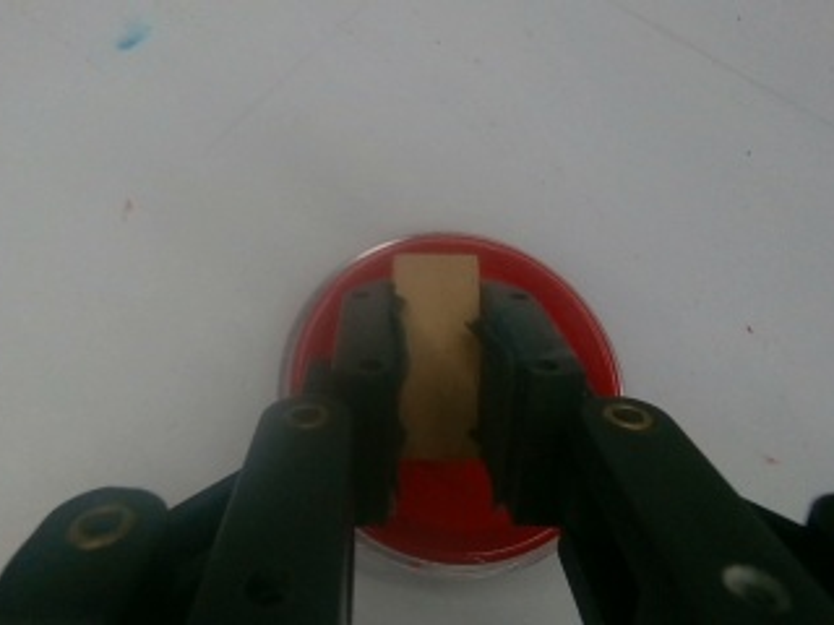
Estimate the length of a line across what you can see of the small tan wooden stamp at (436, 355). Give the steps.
Actual size ~ 3.6 cm
Endpoints: (436, 253), (436, 459)
Size in the image = 459 - 253 = 206 px
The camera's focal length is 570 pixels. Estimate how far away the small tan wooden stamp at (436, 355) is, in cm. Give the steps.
Depth = focal length * actual size / size in the image = 570 * 3.6 / 206 = 10.0 cm
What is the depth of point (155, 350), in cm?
14.1
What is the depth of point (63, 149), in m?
0.16
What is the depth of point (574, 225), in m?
0.17
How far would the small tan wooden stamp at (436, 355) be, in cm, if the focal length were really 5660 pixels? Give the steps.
Depth = focal length * actual size / size in the image = 5660 * 3.6 / 206 = 98.9 cm
